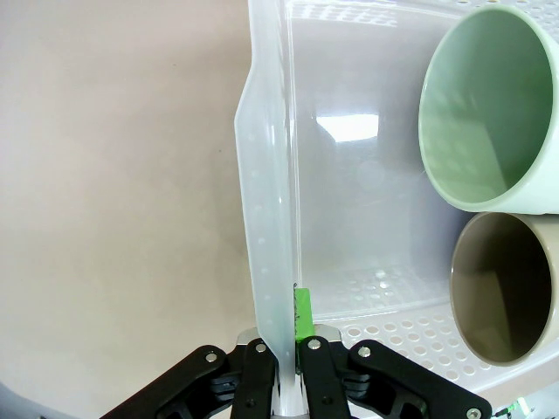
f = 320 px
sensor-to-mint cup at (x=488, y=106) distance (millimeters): 142
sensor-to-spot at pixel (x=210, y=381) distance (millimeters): 87
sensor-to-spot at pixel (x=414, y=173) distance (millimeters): 174
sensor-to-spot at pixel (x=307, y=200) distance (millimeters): 178
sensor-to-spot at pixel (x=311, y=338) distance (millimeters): 104
